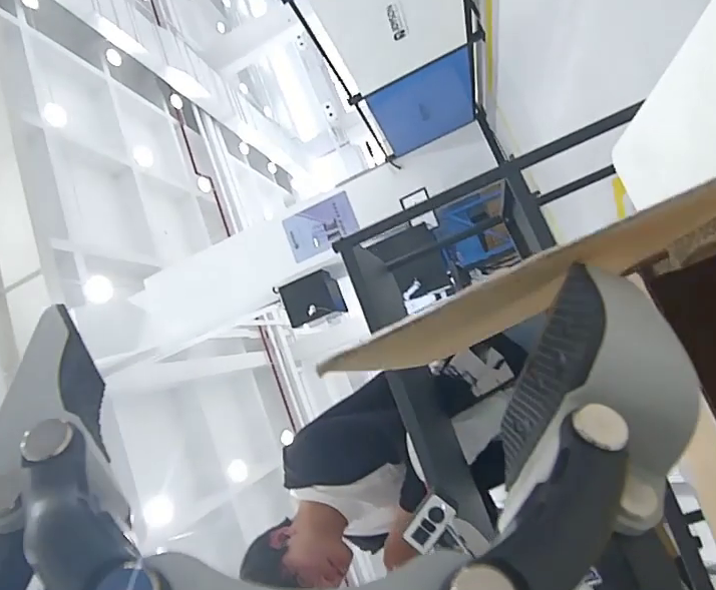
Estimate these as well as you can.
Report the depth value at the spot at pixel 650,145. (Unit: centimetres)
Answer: 54.2 centimetres
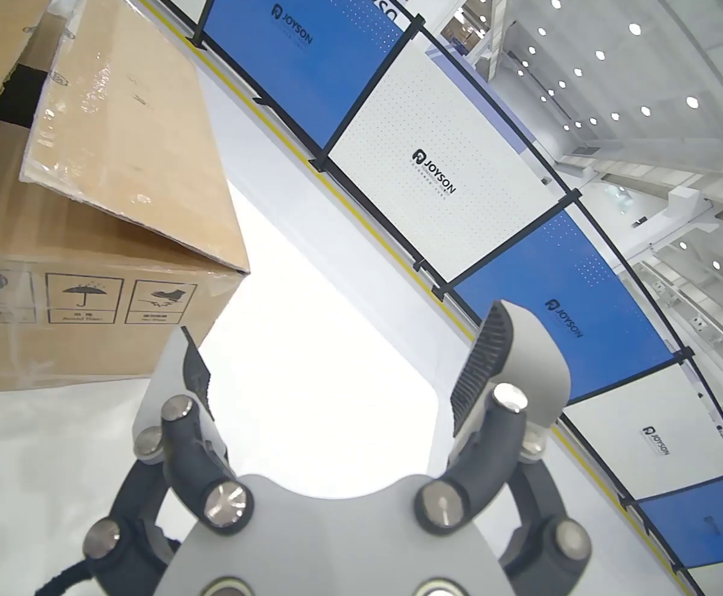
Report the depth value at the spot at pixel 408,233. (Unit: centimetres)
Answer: 249.9 centimetres
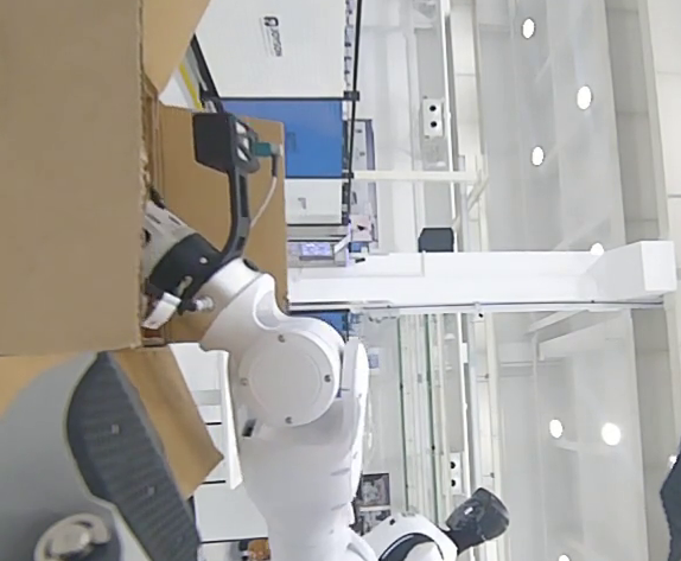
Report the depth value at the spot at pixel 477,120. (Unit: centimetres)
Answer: 692.1 centimetres
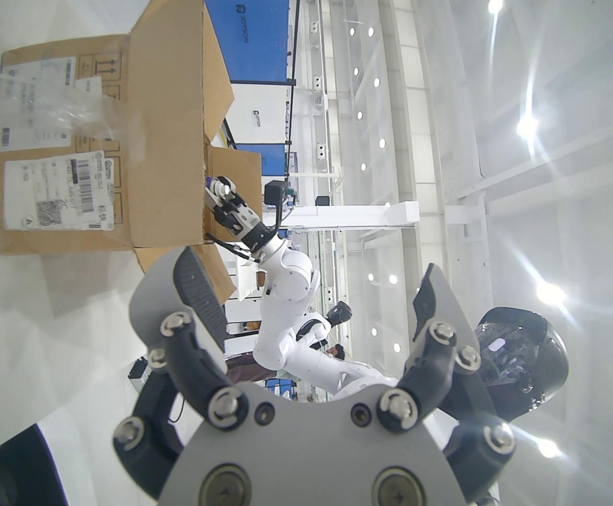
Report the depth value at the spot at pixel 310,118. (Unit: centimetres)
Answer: 630.7 centimetres
